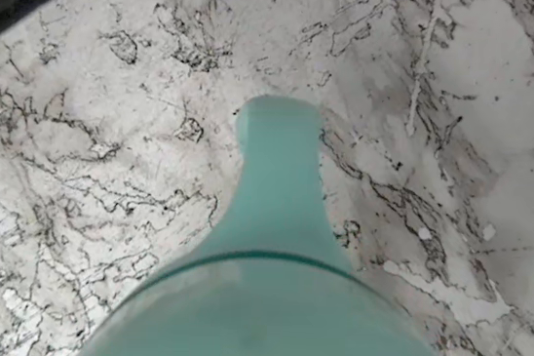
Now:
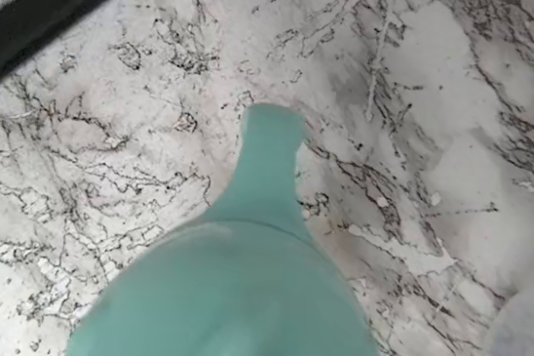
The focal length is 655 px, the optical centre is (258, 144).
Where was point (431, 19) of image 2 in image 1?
[486, 17]
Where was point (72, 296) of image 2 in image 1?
[44, 338]
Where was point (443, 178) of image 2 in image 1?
[498, 207]
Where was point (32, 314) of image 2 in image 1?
out of view
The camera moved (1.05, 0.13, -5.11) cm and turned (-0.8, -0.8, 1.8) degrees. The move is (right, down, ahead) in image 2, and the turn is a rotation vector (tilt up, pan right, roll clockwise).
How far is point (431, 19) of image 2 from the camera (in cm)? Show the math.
Same point in image 1: (486, 17)
Lens distortion: small, but non-square pixels can throw off triangulation
Depth by eye ≈ 30.1 cm
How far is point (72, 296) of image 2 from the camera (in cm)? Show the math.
Same point in image 1: (44, 338)
Lens distortion: small, but non-square pixels can throw off triangulation
Depth by eye ≈ 28.8 cm
